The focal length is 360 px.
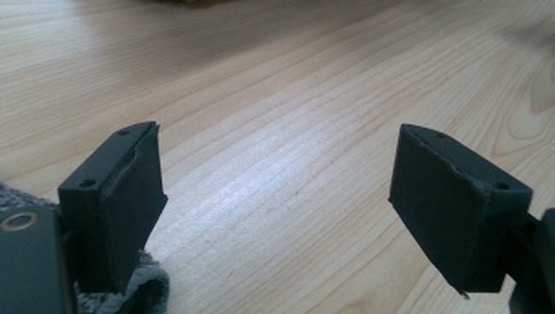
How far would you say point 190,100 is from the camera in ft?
0.610

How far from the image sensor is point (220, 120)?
18.5cm

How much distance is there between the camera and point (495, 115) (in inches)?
9.95

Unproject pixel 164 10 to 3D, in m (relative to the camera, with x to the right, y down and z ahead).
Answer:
(-0.071, -0.093, 0.219)

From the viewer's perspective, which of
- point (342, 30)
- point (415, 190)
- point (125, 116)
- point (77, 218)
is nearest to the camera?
point (77, 218)

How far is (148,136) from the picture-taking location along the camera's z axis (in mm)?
94

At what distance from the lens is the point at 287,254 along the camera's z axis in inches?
6.17

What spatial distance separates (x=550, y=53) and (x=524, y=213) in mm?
329

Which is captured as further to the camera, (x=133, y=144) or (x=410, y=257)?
(x=410, y=257)

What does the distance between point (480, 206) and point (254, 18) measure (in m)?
0.203

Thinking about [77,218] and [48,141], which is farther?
[48,141]

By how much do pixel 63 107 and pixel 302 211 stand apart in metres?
0.124

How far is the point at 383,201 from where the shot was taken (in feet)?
0.612

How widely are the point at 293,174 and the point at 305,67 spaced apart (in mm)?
80

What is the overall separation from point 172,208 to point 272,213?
0.148 feet

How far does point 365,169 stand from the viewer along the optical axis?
19.5 centimetres

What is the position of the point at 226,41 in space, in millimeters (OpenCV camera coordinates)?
(-32, -72, 219)

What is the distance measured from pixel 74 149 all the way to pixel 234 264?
0.288 feet

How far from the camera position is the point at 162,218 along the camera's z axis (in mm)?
149

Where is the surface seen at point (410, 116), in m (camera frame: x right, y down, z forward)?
(0.083, -0.025, 0.228)

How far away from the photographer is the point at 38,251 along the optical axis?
0.060m

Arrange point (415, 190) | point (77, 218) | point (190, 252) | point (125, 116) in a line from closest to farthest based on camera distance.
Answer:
1. point (77, 218)
2. point (415, 190)
3. point (190, 252)
4. point (125, 116)

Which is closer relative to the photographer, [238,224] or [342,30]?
[238,224]
